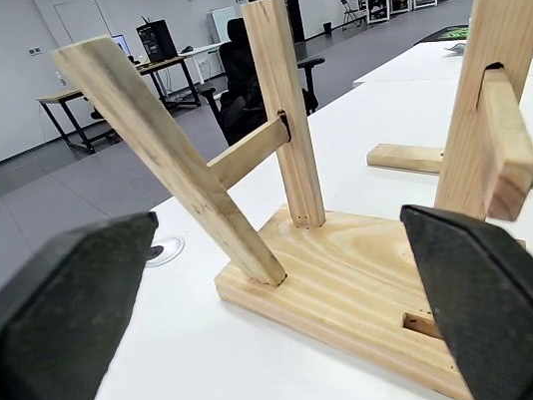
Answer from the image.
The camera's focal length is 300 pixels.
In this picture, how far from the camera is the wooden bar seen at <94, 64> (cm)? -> Approx. 15.2 cm.
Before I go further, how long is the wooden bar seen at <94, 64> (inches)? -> Approx. 8.3 in.
